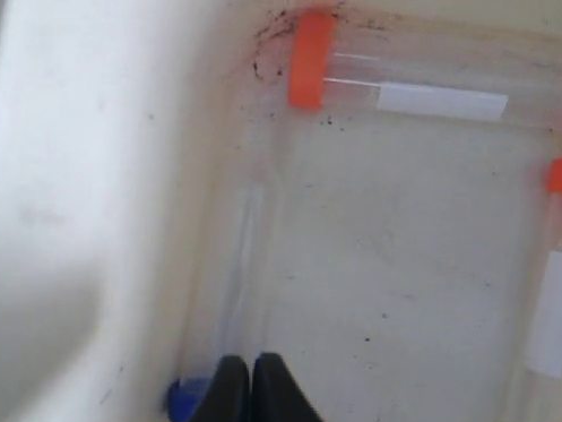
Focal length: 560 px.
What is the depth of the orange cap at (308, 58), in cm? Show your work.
Physical size ≈ 1.3 cm
Endpoints: (292, 56), (326, 62)
Size in the image = √((326 - 292)² + (62 - 56)²) = 35 px
Distance from the camera = focal length × physical size / size in the image = 560 × 1.3 / 35 = 20.8 cm
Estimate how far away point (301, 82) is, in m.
0.21
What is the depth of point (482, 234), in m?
0.22
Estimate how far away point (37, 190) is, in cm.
12.7
